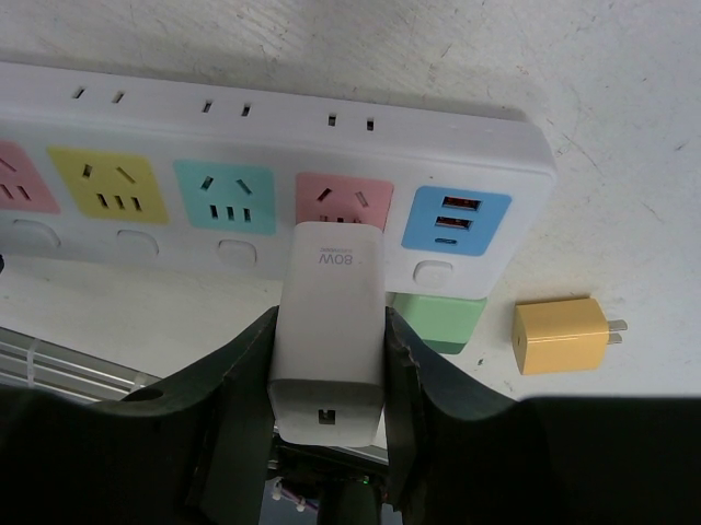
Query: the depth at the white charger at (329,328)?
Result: 11.9 cm.
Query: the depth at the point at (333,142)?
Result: 13.8 cm.
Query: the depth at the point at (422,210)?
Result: 15.4 cm.
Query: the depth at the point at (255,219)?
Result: 16.3 cm.
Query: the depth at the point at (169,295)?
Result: 25.1 cm.
